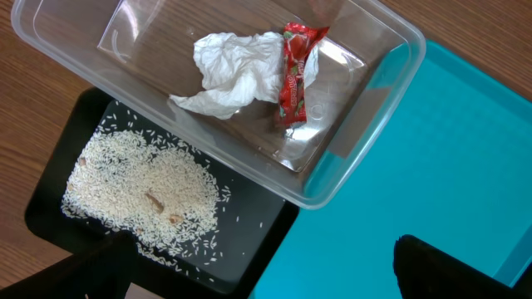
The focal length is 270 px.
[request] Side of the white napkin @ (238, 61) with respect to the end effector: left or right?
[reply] left
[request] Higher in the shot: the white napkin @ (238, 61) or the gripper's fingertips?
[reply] the white napkin @ (238, 61)
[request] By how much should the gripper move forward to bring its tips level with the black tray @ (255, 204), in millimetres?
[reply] approx. 206 millimetres
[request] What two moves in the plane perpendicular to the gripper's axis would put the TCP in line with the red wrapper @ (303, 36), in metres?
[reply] 0.041 metres to the right, 0.054 metres up
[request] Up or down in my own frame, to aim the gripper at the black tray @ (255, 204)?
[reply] down
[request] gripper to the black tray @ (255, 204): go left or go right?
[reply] left
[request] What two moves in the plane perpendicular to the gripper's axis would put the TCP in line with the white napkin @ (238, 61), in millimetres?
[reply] 29 millimetres to the left, 32 millimetres up
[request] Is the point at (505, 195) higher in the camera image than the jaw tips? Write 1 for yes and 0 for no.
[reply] 1
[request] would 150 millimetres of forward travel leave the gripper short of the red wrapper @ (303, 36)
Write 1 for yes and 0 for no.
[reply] 1
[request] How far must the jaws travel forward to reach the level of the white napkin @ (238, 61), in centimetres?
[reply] approx. 22.2 centimetres
